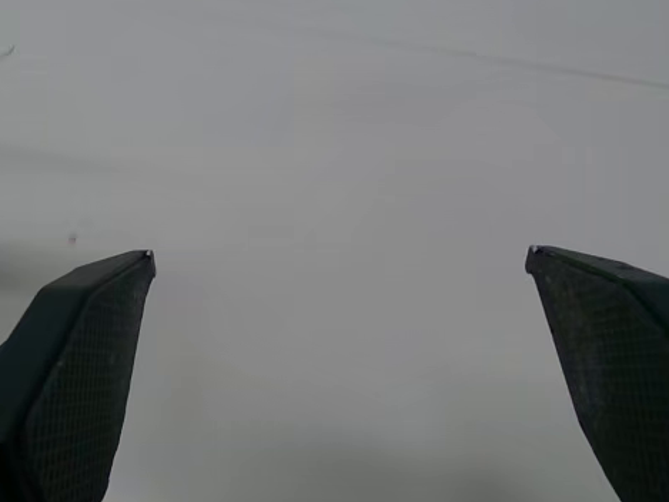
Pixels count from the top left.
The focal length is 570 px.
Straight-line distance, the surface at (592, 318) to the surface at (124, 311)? Approximately 7.1 cm.
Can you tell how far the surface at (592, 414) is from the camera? Estimated at 8.9 cm.
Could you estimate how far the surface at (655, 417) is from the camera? Approximately 7.4 cm.
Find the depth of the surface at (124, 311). 8.6 cm or so.
